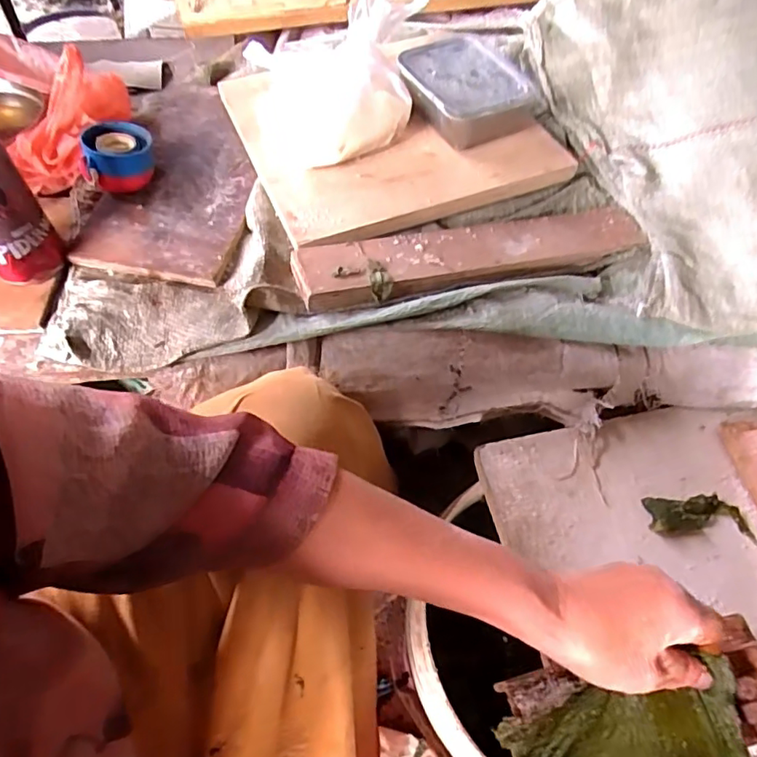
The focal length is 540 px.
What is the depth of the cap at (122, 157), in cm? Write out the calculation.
Edge pixels: (82, 157), (154, 157)
True size ~ 7.4 cm
Size in the image = 154 - 82 = 72 px
Distance from the camera = focal length * true size / size in the image = 540 * 7.4 / 72 = 55.5 cm
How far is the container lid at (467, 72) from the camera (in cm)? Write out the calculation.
Edge pixels: (398, 57), (535, 99)
True size ~ 14.8 cm
Size in the image = sqrt((535 - 398)**2 + (99 - 57)**2) = 143 px
Distance from the camera = focal length * true size / size in the image = 540 * 14.8 / 143 = 55.9 cm
